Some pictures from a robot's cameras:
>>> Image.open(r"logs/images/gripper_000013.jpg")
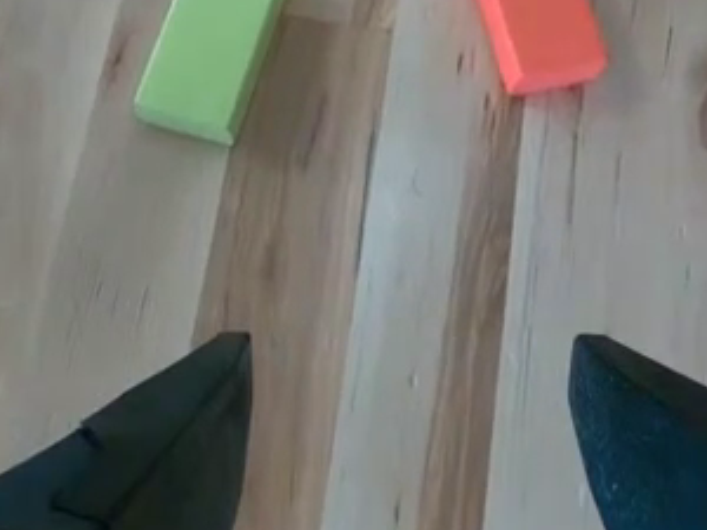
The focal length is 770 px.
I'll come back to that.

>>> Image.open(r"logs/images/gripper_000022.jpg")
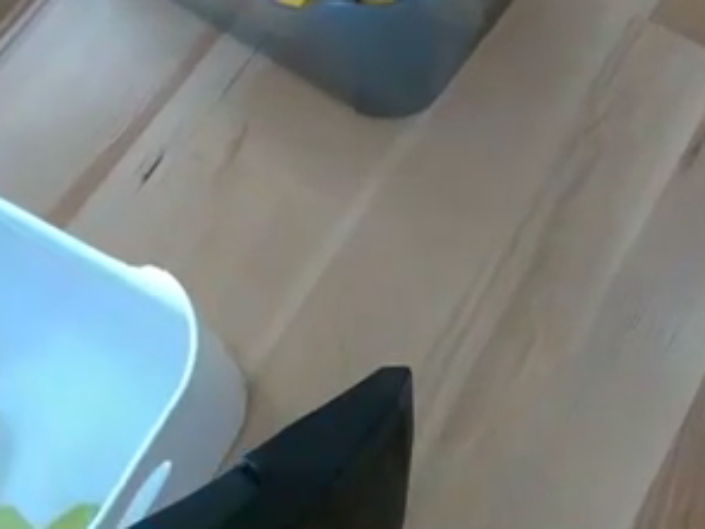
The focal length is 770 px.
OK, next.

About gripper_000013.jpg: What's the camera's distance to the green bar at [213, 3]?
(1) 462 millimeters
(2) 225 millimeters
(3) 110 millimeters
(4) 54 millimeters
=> 2
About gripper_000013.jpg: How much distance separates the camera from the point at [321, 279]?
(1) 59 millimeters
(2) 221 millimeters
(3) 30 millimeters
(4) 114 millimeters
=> 2
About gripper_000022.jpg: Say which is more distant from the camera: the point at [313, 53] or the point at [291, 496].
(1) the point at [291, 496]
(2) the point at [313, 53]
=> 2
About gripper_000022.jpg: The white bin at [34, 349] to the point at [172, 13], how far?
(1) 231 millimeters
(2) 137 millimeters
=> 2
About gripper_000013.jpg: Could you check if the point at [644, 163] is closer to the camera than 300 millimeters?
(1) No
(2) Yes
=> 2
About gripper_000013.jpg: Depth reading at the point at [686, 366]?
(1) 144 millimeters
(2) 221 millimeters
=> 2
